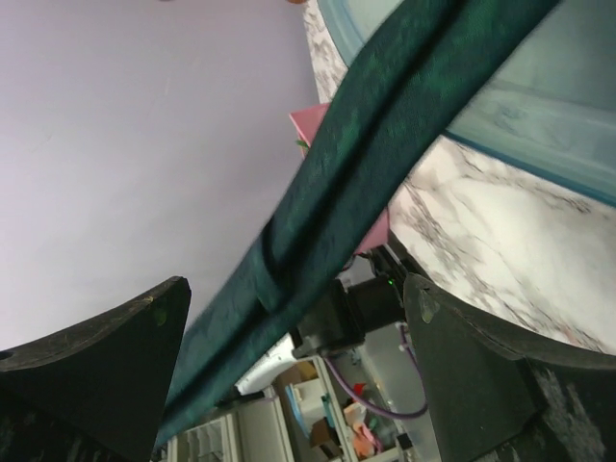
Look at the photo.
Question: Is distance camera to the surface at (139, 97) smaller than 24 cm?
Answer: no

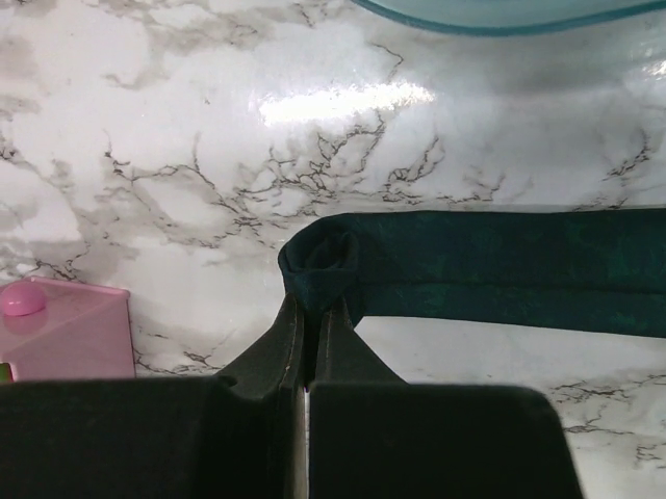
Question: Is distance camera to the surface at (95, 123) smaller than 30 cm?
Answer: yes

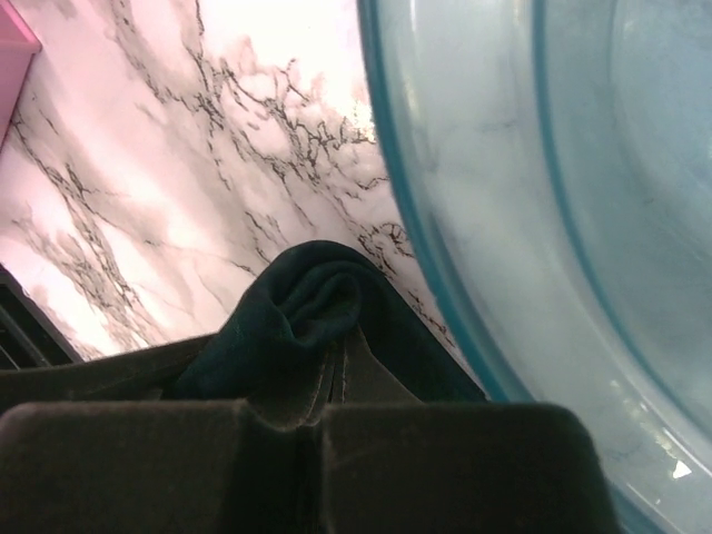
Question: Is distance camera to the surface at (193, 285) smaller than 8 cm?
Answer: no

